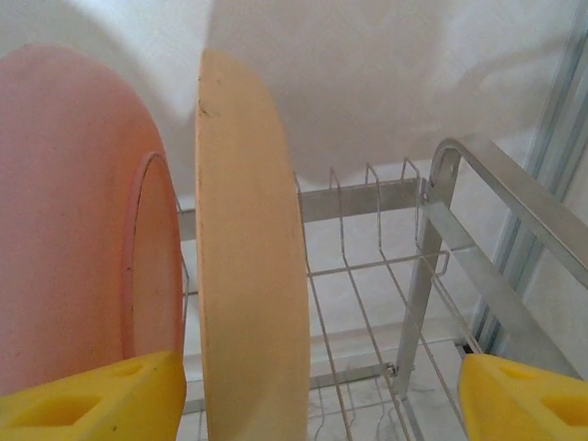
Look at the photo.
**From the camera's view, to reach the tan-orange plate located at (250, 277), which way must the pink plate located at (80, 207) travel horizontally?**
right

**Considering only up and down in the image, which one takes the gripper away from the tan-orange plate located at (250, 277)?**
down

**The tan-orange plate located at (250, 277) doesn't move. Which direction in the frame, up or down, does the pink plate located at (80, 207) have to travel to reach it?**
down

